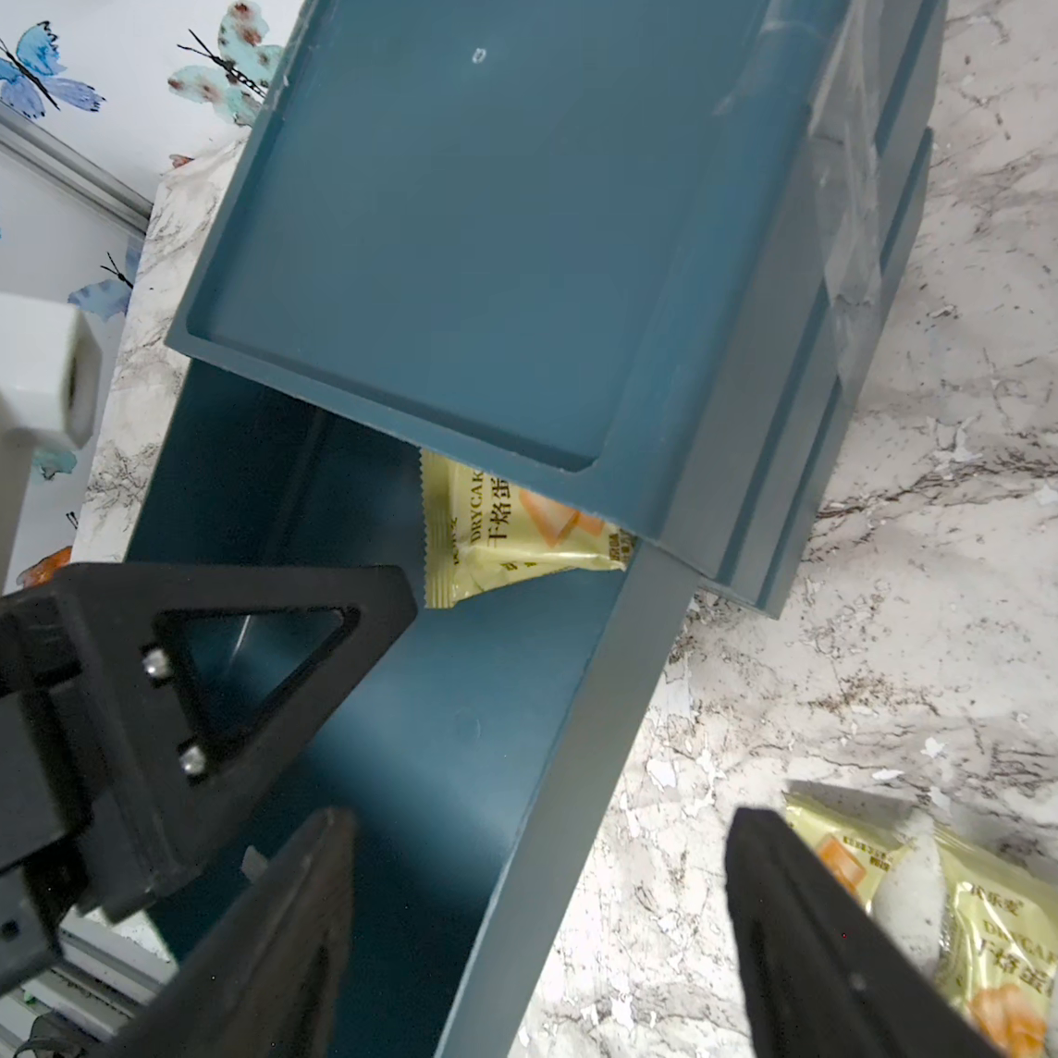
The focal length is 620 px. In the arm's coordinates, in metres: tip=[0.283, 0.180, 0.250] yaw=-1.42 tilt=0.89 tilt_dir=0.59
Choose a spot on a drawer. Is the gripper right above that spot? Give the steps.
Drawer: at (473, 751)
Where the gripper would land: (762, 762)
Error right in the image ≈ -0.068 m
Error up in the image ≈ 0.008 m
Image right, in the arm's axes = (cos(yaw), sin(yaw)) = (cos(-1.42), sin(-1.42)) = (0.150, -0.989)
Image up, in the arm's axes = (-sin(yaw), cos(yaw)) = (0.989, 0.150)
Move = error right × image right + error up × image up = -0.068 × (0.150, -0.989) + 0.008 × (0.989, 0.150) = (-0.002, 0.068) m
Goal = tip + move = (0.283, 0.180) + (-0.002, 0.068) = (0.281, 0.248) m
Length of the move = √((-0.002)² + 0.068²) = 0.068 m
Lined up (within 0.02 m)? 0.068 ≥ 0.02, so no
